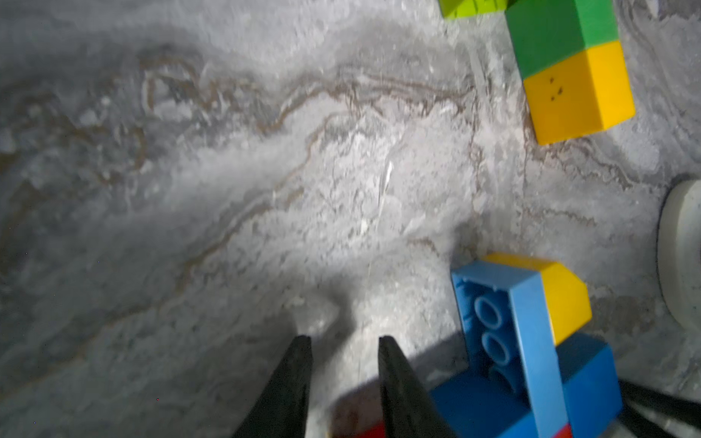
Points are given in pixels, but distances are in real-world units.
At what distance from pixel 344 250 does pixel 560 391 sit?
107 millimetres

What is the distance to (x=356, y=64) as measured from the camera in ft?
0.362

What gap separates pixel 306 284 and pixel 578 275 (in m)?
0.181

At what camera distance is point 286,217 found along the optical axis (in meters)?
0.099

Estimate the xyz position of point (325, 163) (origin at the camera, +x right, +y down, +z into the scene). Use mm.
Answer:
(-11, -22, 105)

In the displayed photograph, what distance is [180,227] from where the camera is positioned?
3.39 inches

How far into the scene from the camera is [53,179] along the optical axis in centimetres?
7.4

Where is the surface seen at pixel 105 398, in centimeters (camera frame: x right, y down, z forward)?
(-7.6, 5.2, 7.9)

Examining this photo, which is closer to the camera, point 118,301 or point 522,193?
point 118,301

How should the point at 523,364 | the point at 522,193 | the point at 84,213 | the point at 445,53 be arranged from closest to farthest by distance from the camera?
the point at 84,213 → the point at 523,364 → the point at 445,53 → the point at 522,193

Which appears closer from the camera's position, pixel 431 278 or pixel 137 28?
pixel 137 28

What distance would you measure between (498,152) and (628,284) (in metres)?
0.155

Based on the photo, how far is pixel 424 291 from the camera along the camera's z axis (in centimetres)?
12.4

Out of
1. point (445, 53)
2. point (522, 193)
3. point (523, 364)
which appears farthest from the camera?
point (522, 193)

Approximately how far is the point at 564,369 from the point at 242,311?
0.142 meters

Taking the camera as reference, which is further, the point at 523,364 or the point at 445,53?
the point at 445,53

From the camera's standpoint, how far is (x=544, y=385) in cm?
10.7

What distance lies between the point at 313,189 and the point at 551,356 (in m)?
0.118

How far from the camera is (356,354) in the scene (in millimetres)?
111

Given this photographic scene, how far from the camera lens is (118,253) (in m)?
0.080

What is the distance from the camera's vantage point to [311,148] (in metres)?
0.103

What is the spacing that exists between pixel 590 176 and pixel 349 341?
195 millimetres

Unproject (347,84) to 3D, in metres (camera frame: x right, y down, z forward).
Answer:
(-0.001, -0.055, 0.109)
